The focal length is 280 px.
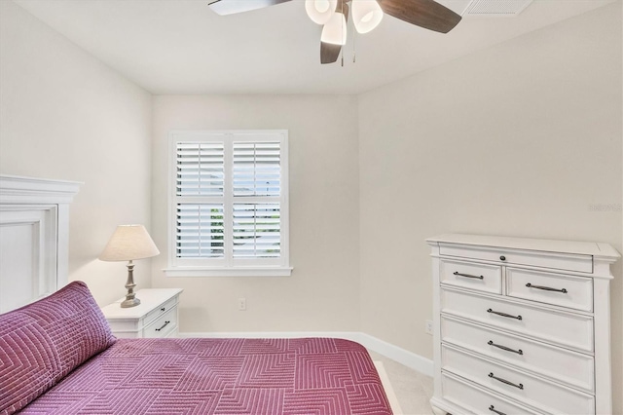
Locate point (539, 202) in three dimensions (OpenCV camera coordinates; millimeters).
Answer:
(1557, -37, 1907)

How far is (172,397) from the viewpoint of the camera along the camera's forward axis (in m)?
1.08

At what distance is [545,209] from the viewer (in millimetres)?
1886

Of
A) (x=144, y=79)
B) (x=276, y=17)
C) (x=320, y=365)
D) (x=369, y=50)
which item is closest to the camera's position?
(x=320, y=365)

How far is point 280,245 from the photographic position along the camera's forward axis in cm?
291

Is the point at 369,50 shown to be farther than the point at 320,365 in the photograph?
Yes

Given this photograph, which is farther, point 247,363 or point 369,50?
point 369,50

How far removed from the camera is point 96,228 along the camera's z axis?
2.24 m

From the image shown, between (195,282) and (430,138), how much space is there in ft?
8.76

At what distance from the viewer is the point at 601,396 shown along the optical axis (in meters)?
1.38

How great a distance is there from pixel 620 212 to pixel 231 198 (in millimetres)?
2946

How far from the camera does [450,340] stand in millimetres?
1847

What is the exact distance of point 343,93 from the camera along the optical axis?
2854 millimetres

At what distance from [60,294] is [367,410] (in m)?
1.52

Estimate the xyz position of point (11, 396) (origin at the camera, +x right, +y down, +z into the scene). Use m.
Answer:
(-1.04, 0.65, 0.96)

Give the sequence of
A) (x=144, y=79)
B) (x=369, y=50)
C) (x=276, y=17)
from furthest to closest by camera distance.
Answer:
(x=144, y=79)
(x=369, y=50)
(x=276, y=17)

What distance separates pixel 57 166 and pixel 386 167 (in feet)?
8.46

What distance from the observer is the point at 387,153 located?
2.69 metres

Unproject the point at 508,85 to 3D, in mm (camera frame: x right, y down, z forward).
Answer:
(1427, -884, 2023)

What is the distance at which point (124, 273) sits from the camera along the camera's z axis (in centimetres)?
256

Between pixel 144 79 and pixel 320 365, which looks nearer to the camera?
pixel 320 365

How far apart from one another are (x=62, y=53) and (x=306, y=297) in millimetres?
2777

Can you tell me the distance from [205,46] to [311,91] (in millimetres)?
1089
